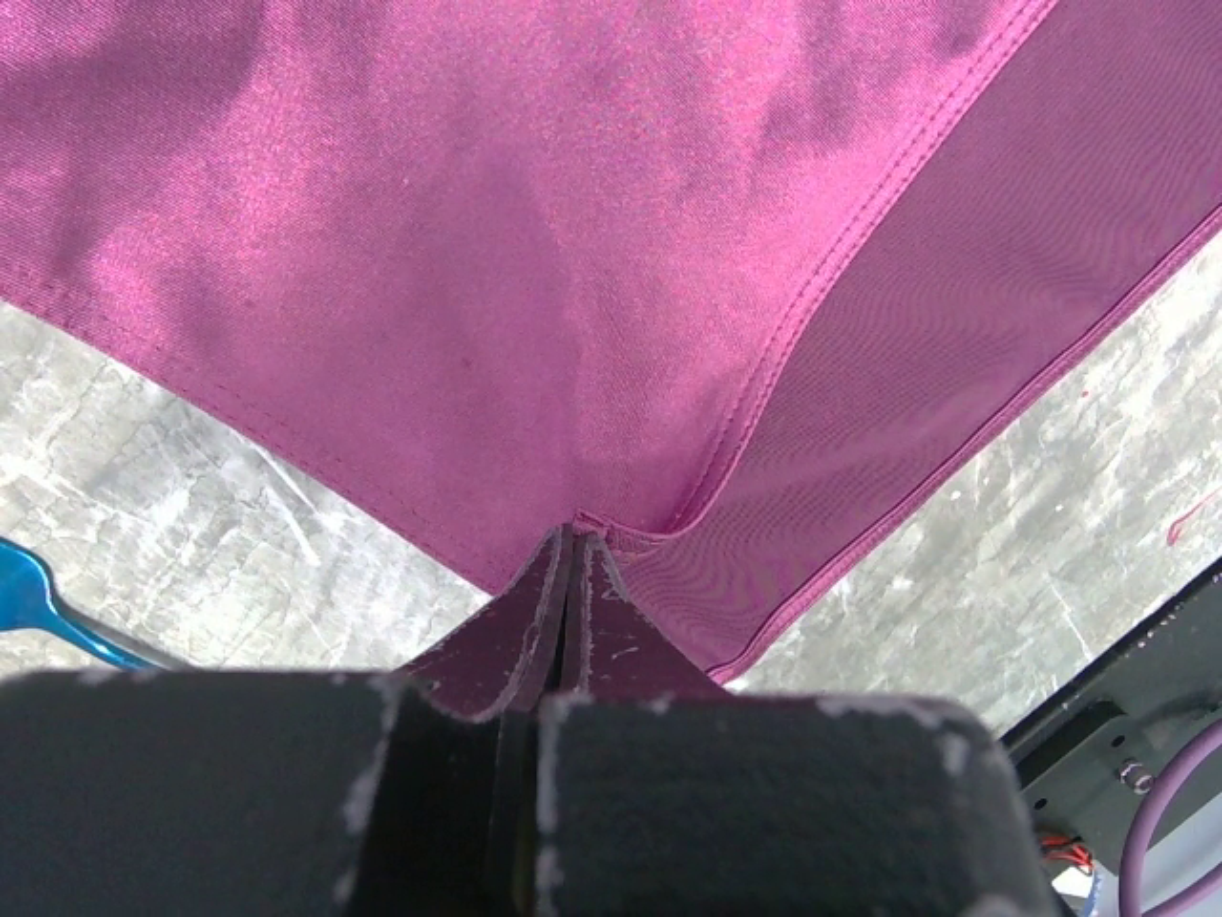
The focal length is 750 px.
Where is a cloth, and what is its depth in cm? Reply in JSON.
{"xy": [690, 277], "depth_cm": 18.3}
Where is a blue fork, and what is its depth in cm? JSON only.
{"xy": [31, 602], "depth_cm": 17.9}
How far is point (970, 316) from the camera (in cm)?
21.2
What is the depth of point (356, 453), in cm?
17.9
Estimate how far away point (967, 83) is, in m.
0.184
